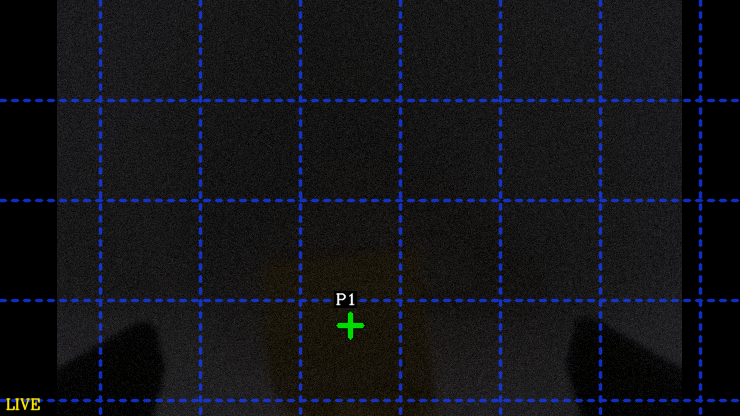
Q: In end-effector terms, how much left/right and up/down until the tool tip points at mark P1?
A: left 0.3 cm, then up 1.0 cm
